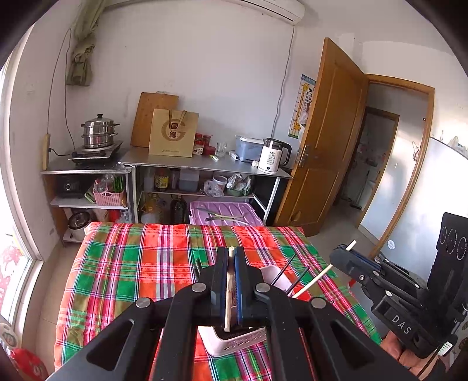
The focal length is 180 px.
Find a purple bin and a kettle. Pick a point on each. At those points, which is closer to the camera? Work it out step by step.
Purple bin: at (233, 207), depth: about 151.5 cm
Kettle: at (273, 155), depth: about 118.7 cm
Comparison: 118.7 < 151.5
Closer: kettle
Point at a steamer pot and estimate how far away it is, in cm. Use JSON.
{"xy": [99, 132], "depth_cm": 86.1}
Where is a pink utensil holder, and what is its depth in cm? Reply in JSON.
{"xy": [222, 341], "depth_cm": 20.0}
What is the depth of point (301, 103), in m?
1.488
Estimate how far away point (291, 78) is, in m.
1.323
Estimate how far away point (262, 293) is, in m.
0.073
